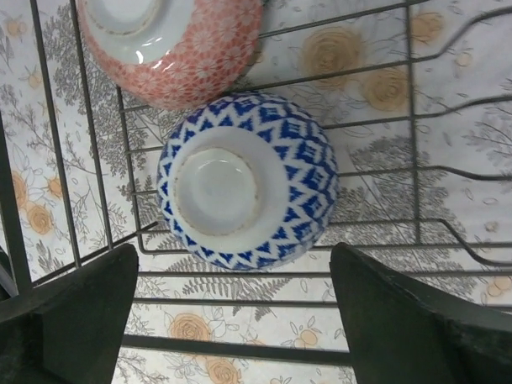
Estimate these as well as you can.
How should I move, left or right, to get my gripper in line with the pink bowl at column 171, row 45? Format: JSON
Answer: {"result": "left"}
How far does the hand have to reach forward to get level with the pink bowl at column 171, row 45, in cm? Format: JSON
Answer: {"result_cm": 10.8}
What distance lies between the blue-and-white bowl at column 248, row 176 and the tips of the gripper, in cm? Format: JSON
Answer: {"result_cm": 4.7}
